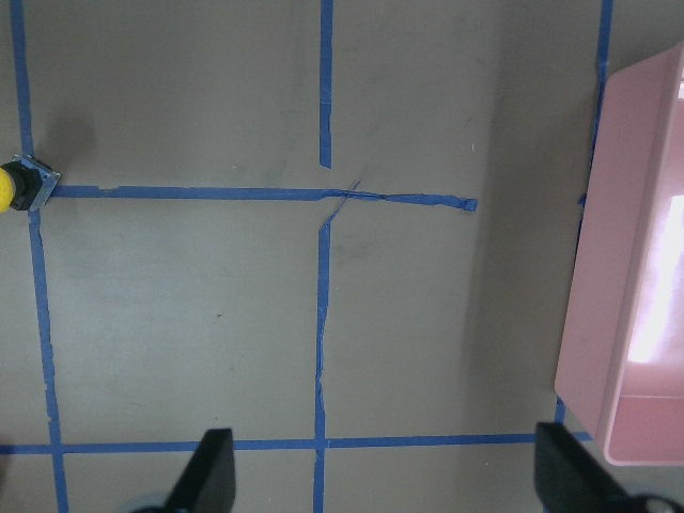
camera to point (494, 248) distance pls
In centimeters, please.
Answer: 44.7 cm
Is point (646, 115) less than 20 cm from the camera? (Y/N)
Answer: N
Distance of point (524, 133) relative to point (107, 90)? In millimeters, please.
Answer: 348 mm
